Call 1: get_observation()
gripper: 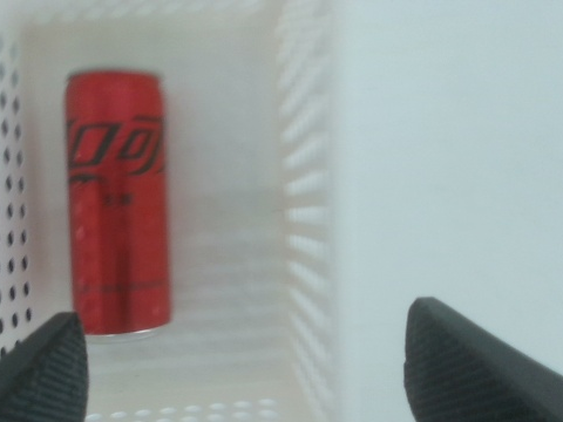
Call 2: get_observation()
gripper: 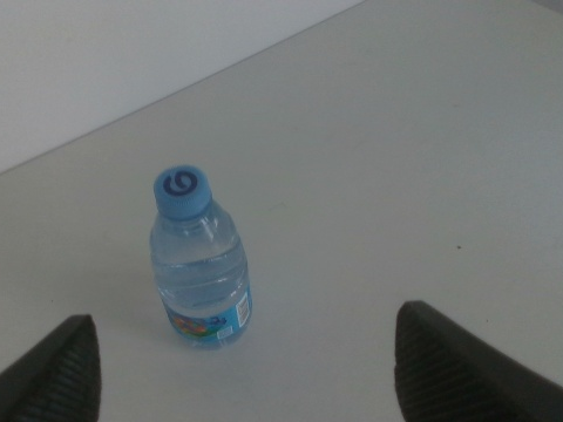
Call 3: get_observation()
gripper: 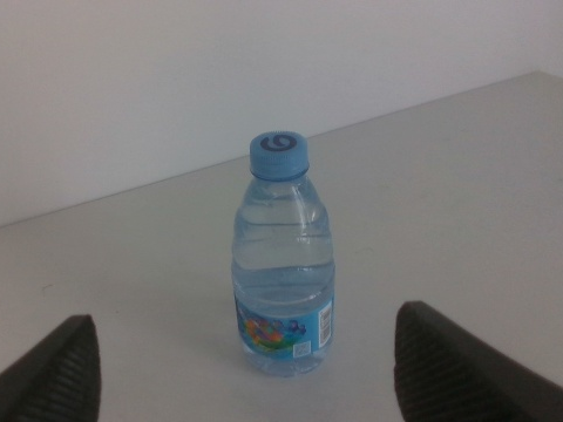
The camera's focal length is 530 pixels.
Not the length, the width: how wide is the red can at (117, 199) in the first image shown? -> ~1.9 inches
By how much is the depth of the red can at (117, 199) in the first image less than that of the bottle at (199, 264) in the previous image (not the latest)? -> 2.6 inches
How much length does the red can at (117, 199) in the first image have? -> ~5.1 inches
